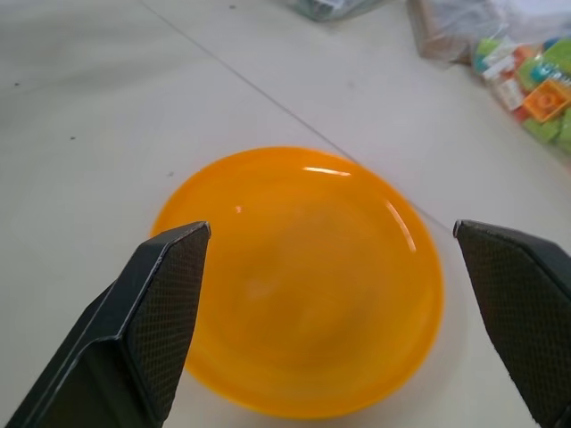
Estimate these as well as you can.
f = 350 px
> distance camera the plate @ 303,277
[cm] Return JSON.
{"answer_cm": 24.6}
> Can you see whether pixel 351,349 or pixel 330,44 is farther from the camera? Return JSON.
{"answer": "pixel 330,44"}
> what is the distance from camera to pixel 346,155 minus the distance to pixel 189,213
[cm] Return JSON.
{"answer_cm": 8.1}
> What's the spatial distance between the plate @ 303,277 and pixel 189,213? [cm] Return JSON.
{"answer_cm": 9.4}
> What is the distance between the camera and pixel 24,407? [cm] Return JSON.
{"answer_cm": 5.1}
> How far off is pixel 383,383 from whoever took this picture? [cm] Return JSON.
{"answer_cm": 19.9}
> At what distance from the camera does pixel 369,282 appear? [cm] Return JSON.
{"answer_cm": 24.9}
